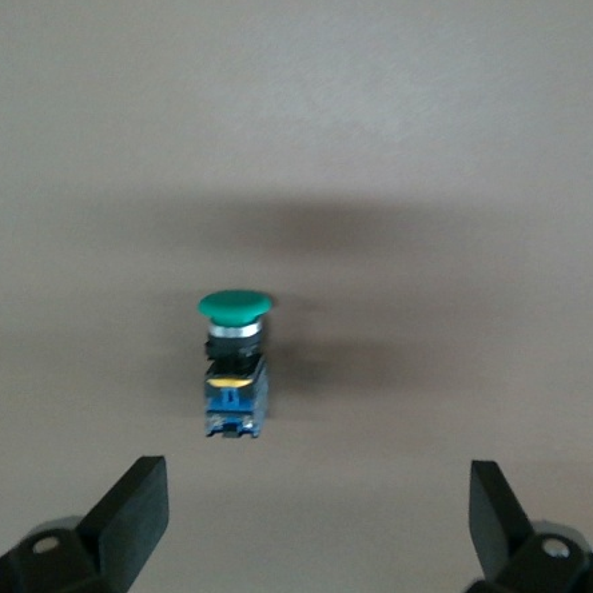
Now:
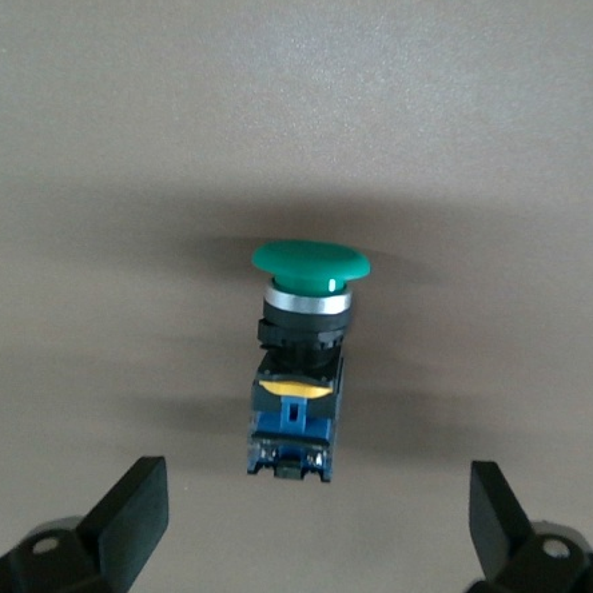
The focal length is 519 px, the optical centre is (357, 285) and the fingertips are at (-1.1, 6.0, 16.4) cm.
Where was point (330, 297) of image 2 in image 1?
[246, 326]
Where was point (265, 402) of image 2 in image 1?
[212, 392]
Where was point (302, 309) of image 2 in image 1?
[229, 335]
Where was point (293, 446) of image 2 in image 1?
[232, 417]
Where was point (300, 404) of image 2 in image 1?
[233, 391]
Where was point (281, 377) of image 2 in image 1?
[219, 376]
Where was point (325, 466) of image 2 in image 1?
[254, 428]
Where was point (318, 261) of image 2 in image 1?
[237, 305]
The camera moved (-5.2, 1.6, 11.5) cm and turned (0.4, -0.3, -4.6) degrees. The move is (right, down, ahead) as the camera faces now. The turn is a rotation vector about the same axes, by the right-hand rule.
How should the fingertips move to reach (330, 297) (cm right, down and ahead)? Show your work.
In image 1: (246, 326)
Lens distortion: small
With the camera's turn undone = (246, 326) rotated by (-0.4, 0.3, 4.6) degrees = (246, 321)
Parallax in x = 246 - 330 = -84 px
Pixels from centre = 246 - 357 = -111 px
Depth = (focal length × move right - pixels from centre × move ahead) / parallax = (519 × (-5.2) - (-111) × 11.5) / (-84) = (-2698.8 - (-1276.5)) / (-84) = -1422.3 / (-84) = 16.9 cm
Right of the camera = (x - centre x) × depth / focal length = (330 - 357) × 16.9 / 519 = -0.9 cm
Down from the camera = (y - centre y) × depth / focal length = (297 - 285) × 16.9 / 519 = 0.4 cm
From the fingertips = (right, down, depth) - fingertips = (-0.9, 0.4, 16.9) - (-1.1, 6.0, 16.4) = (0.2, -5.6, 0.5) cm
Between the fingers? no
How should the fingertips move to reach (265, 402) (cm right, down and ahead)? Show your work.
In image 1: (212, 392)
Lens distortion: small
With the camera's turn undone = (212, 392) rotated by (-0.4, 0.3, 4.6) degrees = (206, 384)
Parallax in x = 206 - 265 = -59 px
Pixels from centre = 206 - 357 = -151 px
Depth = (focal length × move right - pixels from centre × move ahead) / parallax = (519 × (-5.2) - (-151) × 11.5) / (-59) = (-2698.8 - (-1736.5)) / (-59) = -962.3 / (-59) = 16.3 cm
Right of the camera = (x - centre x) × depth / focal length = (265 - 357) × 16.3 / 519 = -2.9 cm
Down from the camera = (y - centre y) × depth / focal length = (402 - 285) × 16.3 / 519 = 3.7 cm
From the fingertips = (right, down, depth) - fingertips = (-2.9, 3.7, 16.3) - (-1.1, 6.0, 16.4) = (-1.8, -2.3, -0.1) cm
Between the fingers? no
